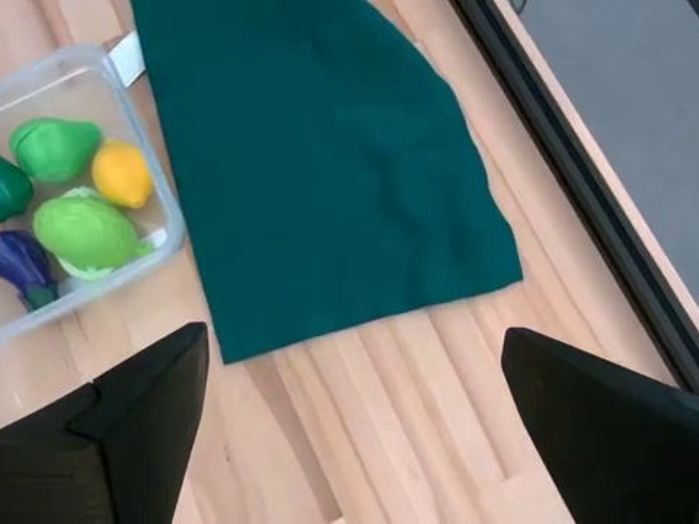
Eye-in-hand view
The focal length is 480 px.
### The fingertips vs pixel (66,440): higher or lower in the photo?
In the photo, the fingertips appear higher than pixel (66,440).

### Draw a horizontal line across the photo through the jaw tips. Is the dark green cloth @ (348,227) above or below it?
In the photo, the dark green cloth @ (348,227) is above the jaw tips.

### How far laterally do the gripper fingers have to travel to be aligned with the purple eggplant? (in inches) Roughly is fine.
9 in left or so.

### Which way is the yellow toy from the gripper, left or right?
The yellow toy? left.

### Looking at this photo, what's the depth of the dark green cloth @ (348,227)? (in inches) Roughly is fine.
About 14 in from the camera.

